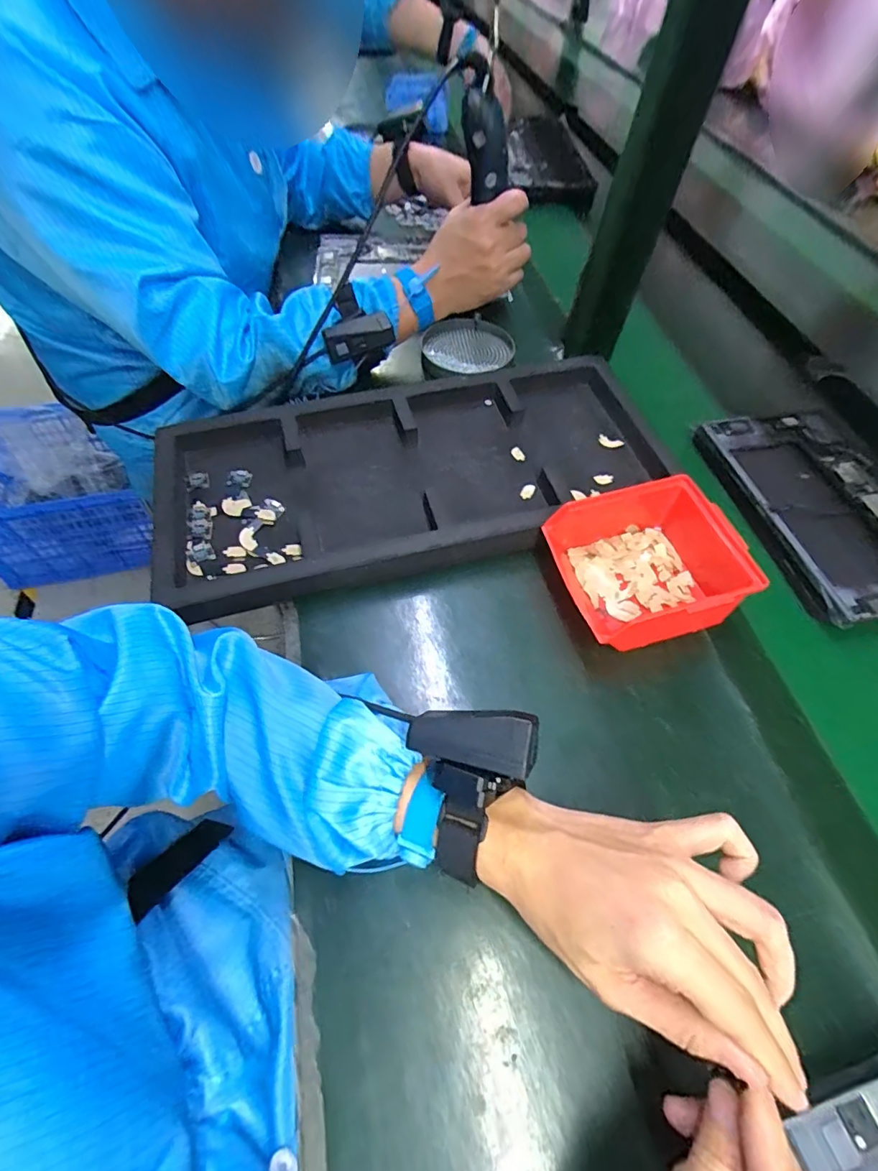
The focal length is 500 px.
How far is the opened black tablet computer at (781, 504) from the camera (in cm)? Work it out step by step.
Edges: (737, 417), (877, 620)
Actual size ≈ 24.6 cm
Apparent size = √((877 - 737)² + (620 - 417)²) = 247 px
Depth = focal length · actual size / apparent size = 500 · 24.6 / 247 = 49.8 cm
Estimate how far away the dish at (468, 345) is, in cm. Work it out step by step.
Edges: (421, 355), (514, 341)
Actual size ≈ 12.0 cm
Apparent size = √((514 - 421)² + (355 - 341)²) = 94 px
Depth = focal length · actual size / apparent size = 500 · 12.0 / 94 = 63.8 cm
